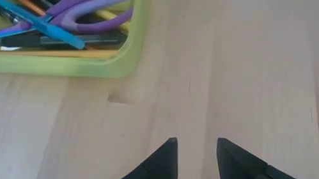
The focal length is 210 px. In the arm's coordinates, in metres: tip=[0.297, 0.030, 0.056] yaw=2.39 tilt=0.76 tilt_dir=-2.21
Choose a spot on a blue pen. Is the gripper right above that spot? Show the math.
Blue pen: pixel (37, 25)
Spot straight below the gripper: (201, 169)
Offset right in the picture ≈ -0.155 m
Offset up in the picture ≈ 0.134 m
Picture right, in the arm's axes = (cos(yaw), sin(yaw)) = (cos(2.39), sin(2.39)) = (-0.731, 0.683)
Picture up, in the arm's axes = (-sin(yaw), cos(yaw)) = (-0.683, -0.731)
Move = offset right × picture right + offset up × picture up = -0.155 × (-0.731, 0.683) + 0.134 × (-0.683, -0.731) = (0.022, -0.204) m
New position = tip + move = (0.297, 0.030) + (0.022, -0.204) = (0.319, -0.174) m
Length of the move = √(0.022² + (-0.204)²) = 0.205 m
Lined up (within 0.02 m)? 0.205 ≥ 0.02, so no
